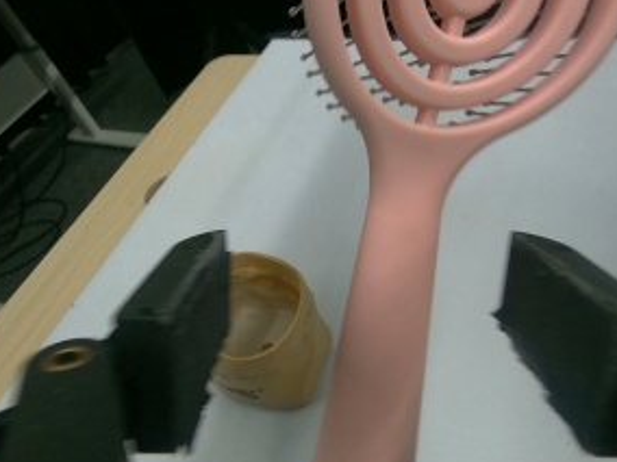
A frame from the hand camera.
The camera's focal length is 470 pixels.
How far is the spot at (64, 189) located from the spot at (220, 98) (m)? About 1.385 metres apart.
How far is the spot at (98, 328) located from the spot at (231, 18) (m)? About 1.210 metres apart.
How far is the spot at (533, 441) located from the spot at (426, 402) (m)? About 0.060 metres apart.
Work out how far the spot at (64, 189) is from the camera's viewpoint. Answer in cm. It's roughly 173.5 centimetres from the lens.
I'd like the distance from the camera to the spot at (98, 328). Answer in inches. Roughly 14.7 inches from the viewpoint.
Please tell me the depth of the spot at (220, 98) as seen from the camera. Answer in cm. It's 58.7 centimetres away.
